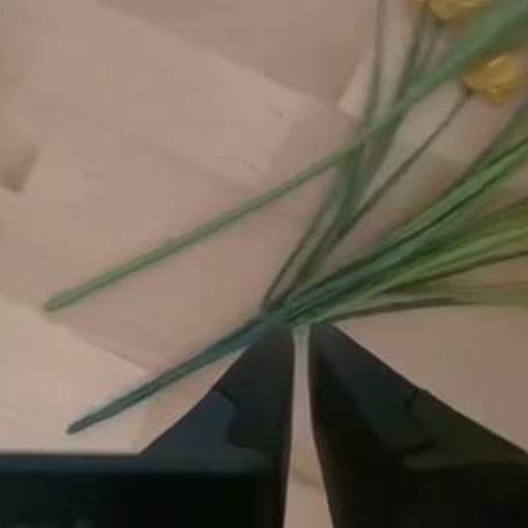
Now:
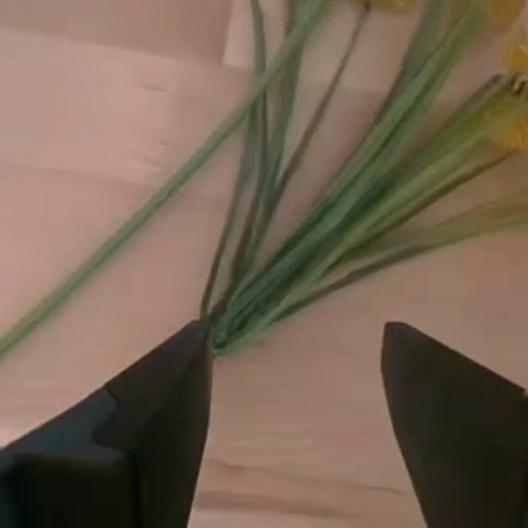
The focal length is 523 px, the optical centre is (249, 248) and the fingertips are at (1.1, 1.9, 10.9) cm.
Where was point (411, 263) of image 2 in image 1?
[440, 310]
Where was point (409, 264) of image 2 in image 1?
[439, 311]
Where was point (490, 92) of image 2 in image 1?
out of view
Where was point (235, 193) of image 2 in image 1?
[318, 215]
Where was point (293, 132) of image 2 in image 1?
[378, 179]
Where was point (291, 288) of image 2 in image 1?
[339, 302]
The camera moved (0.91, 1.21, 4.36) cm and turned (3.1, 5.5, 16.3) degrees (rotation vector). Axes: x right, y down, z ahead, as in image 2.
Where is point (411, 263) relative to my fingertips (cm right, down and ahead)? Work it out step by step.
Same point in image 1: (440, 310)
Lens distortion: small
With the camera's turn undone = (440, 310) rotated by (-3.1, -5.5, -16.3) degrees = (400, 288)
Disparity in y = 288 − 263 = 25 px
Pixels from centre = 288 − 248 = 40 px
Depth = (focal length × move down − pixels from centre × move ahead) / disparity = (523 × 1.21 − 40 × 4.36) / 25 = (632.83 − 174.4) / 25 = 458.43 / 25 = 18.3 cm
Right of the camera = (x − centre x) × depth / focal length = (411 − 249) × 18.3 / 523 = 5.7 cm
Down from the camera = (y − centre y) × depth / focal length = (263 − 248) × 18.3 / 523 = 0.5 cm
From the fingertips = (right, down, depth) − fingertips = (5.7, 0.5, 18.3) − (1.1, 1.9, 10.9) = (4.6, -1.4, 7.4) cm
Between the fingers? no
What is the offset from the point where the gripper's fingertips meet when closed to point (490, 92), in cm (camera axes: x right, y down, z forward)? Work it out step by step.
Same point in image 1: out of view, so can't triangulate
Depth by eye ≈ 17.4 cm
Right of the camera = (x − centre x) × depth / focal length = (490 − 249) × 17.4 / 523 = 8.0 cm
Down from the camera = (y − centre y) × depth / focal length = (92 − 248) × 17.4 / 523 = -5.2 cm
From the fingertips = (right, down, depth) − fingertips = (8.0, -5.2, 17.4) − (1.1, 1.9, 10.9) = (6.9, -7.1, 6.5) cm
Between the fingers? no
